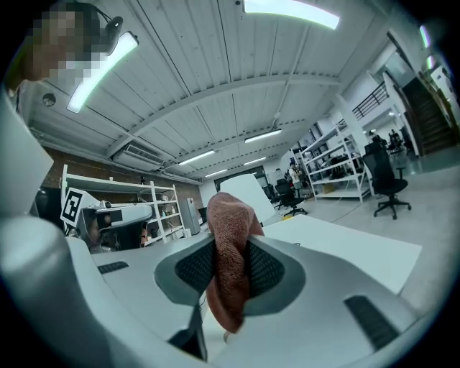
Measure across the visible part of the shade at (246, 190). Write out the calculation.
True size ≈ 20.7 cm
Endpoints: (231, 178), (274, 212)
Size in the image = √((274 − 231)² + (212 − 178)²) = 55 px
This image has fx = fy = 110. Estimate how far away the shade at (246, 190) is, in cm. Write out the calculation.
Depth = focal length × true size / size in the image = 110 × 20.7 / 55 = 41.4 cm
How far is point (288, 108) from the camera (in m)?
2.46
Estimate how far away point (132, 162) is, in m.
2.28
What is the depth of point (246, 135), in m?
3.41
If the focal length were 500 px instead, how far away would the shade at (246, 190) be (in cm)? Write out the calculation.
Depth = focal length × true size / size in the image = 500 × 20.7 / 55 = 188.2 cm
